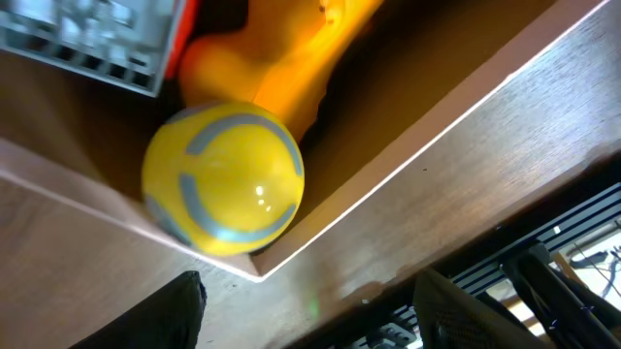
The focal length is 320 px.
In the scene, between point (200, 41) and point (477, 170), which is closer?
point (200, 41)

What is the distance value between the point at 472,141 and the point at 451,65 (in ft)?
0.469

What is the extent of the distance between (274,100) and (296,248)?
0.065 meters

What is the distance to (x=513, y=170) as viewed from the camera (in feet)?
0.891

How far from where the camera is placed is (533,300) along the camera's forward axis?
0.303m

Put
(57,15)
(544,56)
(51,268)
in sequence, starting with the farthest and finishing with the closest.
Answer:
(51,268), (544,56), (57,15)

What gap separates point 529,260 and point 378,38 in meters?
0.270

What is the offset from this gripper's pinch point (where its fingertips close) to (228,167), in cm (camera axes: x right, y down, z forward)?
(-2.5, -3.6, 0.4)

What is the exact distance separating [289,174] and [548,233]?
312 millimetres

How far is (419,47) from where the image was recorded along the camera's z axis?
15.0 cm

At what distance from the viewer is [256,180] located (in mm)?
102

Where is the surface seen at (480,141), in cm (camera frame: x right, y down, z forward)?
(13.3, -2.7, 24.7)

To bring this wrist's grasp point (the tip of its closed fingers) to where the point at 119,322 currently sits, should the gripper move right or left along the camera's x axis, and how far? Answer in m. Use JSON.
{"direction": "left", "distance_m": 0.038}

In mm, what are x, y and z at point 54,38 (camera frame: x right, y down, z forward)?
(-81, -43, 98)

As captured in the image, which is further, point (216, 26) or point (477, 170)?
point (477, 170)

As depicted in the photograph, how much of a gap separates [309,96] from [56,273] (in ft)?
0.889

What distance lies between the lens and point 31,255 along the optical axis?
0.246m

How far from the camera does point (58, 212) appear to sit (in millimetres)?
226

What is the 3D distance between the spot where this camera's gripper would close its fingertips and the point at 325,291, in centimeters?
25.7

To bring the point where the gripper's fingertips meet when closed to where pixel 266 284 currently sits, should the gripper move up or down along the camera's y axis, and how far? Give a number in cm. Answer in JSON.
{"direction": "down", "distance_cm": 7.5}

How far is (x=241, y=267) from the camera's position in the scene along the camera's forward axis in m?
0.142

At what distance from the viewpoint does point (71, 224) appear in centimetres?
23.4

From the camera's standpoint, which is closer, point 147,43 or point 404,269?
point 147,43

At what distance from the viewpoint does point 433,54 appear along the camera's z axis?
13.7 centimetres

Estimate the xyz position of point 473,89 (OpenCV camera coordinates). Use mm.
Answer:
(56, -30, 108)

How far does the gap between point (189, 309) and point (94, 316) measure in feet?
0.976

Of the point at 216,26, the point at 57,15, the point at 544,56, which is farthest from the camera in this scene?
the point at 544,56
